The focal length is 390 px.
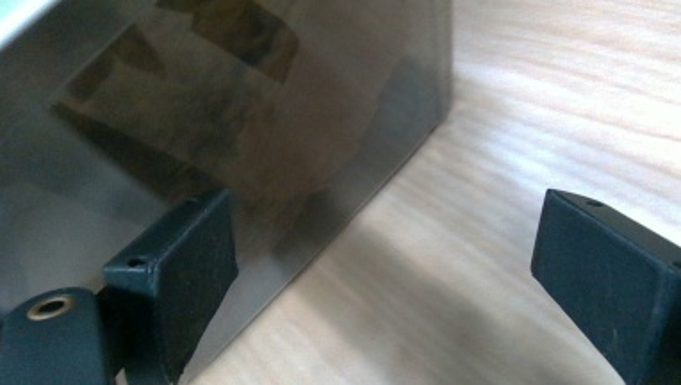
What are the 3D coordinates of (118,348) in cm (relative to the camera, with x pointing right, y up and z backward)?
(-3.8, -2.6, -6.6)

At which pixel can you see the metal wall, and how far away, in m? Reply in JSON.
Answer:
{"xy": [236, 86], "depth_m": 0.099}

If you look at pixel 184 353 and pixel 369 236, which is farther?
pixel 369 236

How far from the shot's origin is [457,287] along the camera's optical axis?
14.0 cm

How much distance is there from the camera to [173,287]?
6.9 centimetres

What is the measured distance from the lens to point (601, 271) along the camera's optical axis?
7.4 centimetres

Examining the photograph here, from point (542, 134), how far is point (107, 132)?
0.148m

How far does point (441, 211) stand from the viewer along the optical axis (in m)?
0.154

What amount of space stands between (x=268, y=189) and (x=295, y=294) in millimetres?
67

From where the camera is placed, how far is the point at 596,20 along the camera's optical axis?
0.166 metres

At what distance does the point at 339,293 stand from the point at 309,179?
55 mm

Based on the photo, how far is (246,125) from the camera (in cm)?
9.1

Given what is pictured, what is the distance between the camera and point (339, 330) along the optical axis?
5.81 inches

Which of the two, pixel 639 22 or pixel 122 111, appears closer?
pixel 122 111

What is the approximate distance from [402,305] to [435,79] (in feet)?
0.281

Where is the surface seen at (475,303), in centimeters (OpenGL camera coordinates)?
(4.8, -3.9, -13.6)

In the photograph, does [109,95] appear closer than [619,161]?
Yes

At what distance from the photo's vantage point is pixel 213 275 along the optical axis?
0.277 ft
